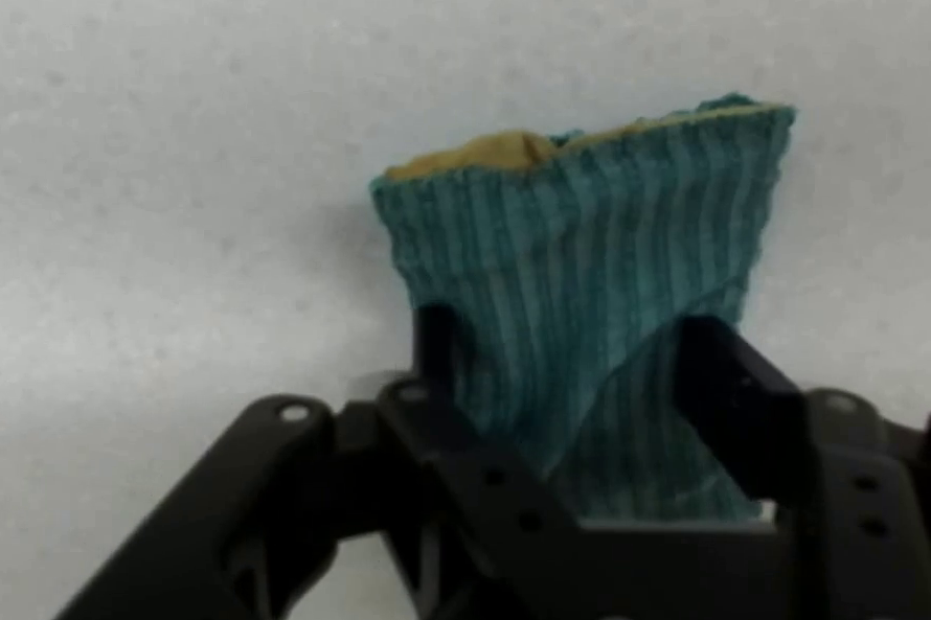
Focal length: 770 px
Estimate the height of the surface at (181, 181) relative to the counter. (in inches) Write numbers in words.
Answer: Zero inches.
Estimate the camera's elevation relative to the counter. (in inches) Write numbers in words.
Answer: Seven inches.
